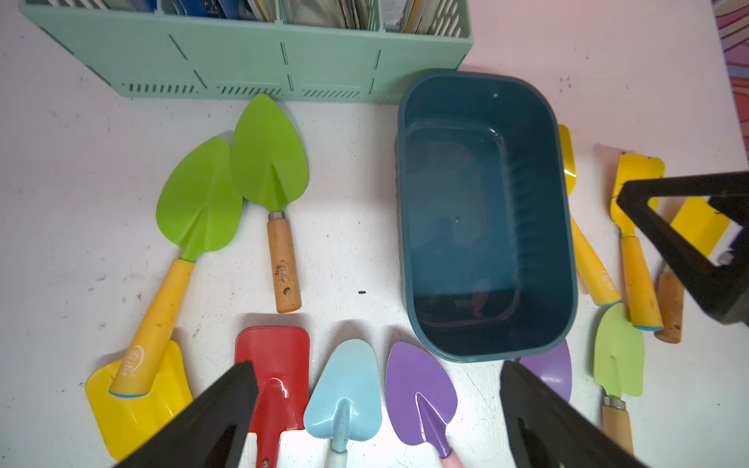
The red shovel at (276, 365) lies ahead of the gripper tips, along the gripper axis, by 0.100 m.
Seen from the wrist camera, the red shovel at (276, 365) is offset from the fingertips by 0.091 m left.
